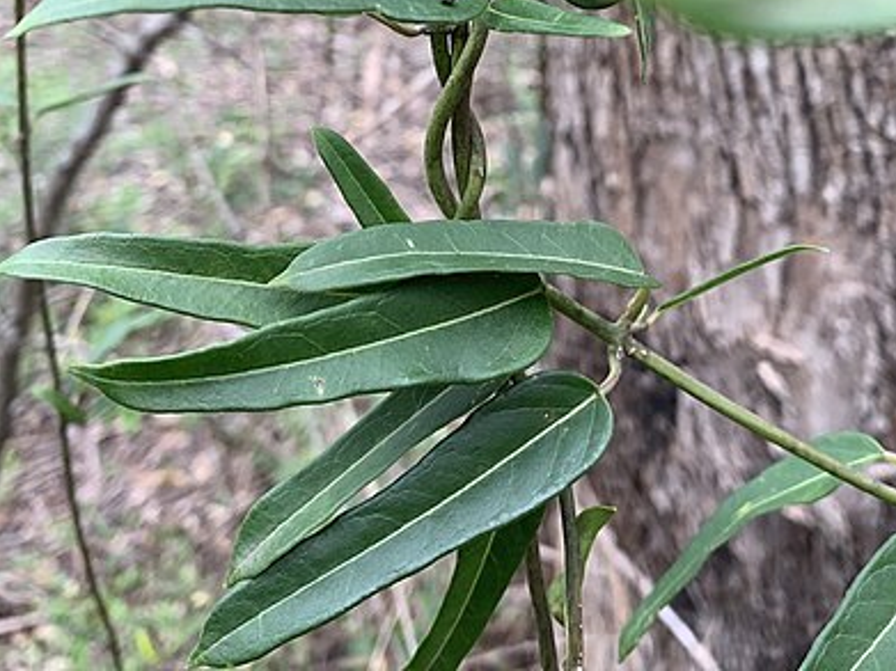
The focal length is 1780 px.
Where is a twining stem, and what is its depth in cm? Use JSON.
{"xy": [739, 411], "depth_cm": 35.9}
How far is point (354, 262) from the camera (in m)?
0.322
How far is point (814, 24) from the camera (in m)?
0.210
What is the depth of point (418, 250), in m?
0.325
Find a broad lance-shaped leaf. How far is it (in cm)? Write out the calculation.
Position in the image: (349, 349)
Edges: (79, 376), (551, 317)
Size in the image = √((551 − 79)² + (376 − 317)²) = 476 px
Physical size ≈ 8.7 cm
Depth = focal length × physical size / size in the image = 1780 × 8.7 / 476 = 32.5 cm
